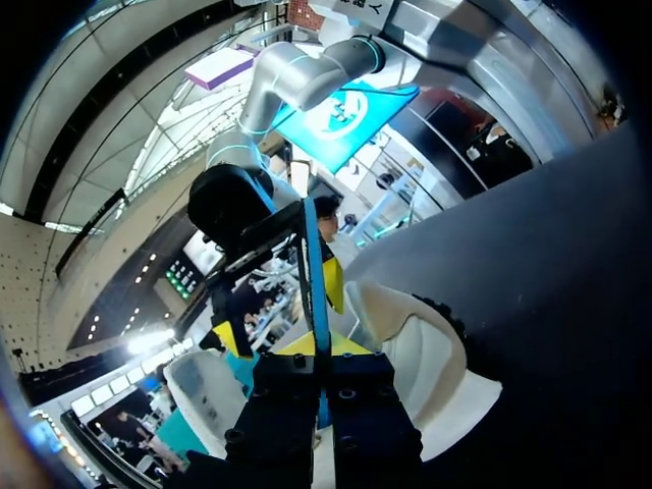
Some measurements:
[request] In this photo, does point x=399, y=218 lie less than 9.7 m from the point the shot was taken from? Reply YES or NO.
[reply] YES
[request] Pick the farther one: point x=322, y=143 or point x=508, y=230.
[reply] Point x=322, y=143
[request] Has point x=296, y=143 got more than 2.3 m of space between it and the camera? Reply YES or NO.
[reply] NO
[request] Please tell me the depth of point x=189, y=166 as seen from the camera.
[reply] 4.9 m
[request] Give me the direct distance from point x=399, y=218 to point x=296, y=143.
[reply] 3.4 m
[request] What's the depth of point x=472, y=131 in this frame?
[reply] 1.4 m
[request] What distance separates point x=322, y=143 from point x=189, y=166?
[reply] 5.4 m
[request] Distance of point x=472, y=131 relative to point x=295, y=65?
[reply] 1.9 m
